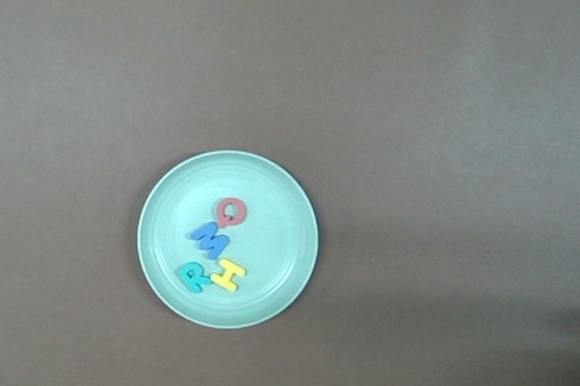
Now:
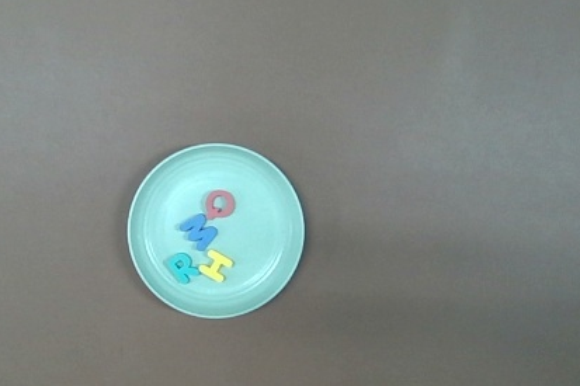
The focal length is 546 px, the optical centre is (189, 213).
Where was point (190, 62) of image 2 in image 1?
[198, 68]
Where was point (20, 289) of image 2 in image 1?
[31, 300]
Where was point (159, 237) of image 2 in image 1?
[170, 247]
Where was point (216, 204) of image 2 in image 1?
[228, 212]
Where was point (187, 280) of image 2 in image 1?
[199, 289]
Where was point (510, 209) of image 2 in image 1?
[532, 213]
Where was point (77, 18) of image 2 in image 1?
[84, 26]
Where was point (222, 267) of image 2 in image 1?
[234, 276]
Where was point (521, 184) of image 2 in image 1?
[544, 186]
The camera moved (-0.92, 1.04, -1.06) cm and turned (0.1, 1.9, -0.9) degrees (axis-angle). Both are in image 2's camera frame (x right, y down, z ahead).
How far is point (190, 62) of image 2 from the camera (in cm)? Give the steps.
Match in image 1: (198, 68)
Lens distortion: small
Corrected for the turn = (198, 68) rotated by (-0.1, -1.9, 0.9) degrees = (182, 69)
Disparity in x = 182 - 190 = -8 px, too small to triangulate
Depth ≈ 62.4 cm
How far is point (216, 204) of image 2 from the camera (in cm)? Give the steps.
Match in image 1: (228, 212)
Lens distortion: small
Corrected for the turn = (228, 212) rotated by (-0.1, -1.9, 0.9) degrees = (210, 213)
Disparity in y = 213 - 204 = 9 px, too small to triangulate
Depth ≈ 63.3 cm
